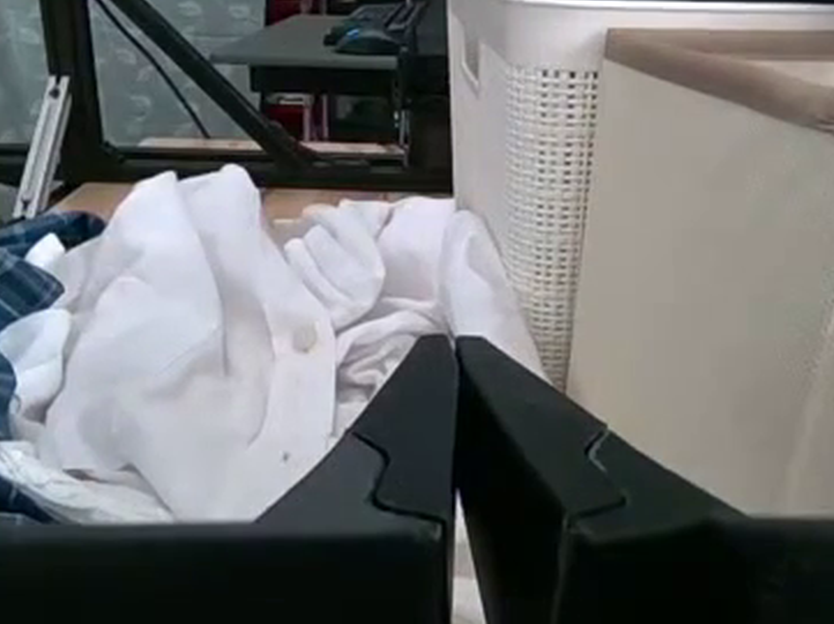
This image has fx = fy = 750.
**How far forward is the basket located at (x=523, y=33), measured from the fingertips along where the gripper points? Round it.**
19 centimeters

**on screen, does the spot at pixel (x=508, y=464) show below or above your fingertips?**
below

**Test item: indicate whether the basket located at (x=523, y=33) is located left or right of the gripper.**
right

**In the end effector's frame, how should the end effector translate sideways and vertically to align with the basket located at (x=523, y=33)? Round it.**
4 centimeters to the right and 3 centimeters up

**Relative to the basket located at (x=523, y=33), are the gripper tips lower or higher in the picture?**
lower

